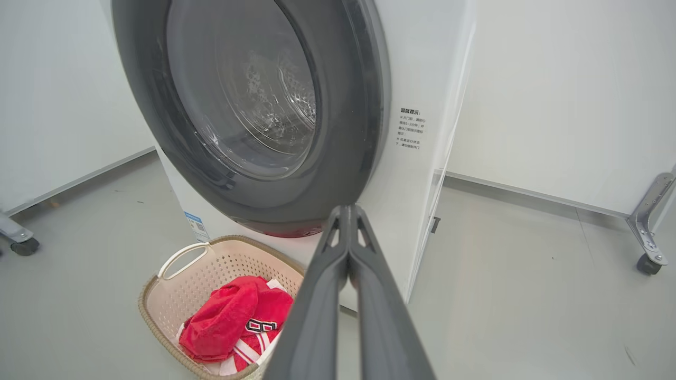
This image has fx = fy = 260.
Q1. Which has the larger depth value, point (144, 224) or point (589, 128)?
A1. Point (144, 224)

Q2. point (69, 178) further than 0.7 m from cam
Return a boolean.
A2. True

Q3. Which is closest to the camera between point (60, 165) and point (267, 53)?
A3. Point (267, 53)

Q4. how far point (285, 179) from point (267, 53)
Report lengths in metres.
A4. 0.182 m

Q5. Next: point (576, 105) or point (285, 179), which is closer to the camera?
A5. Point (285, 179)

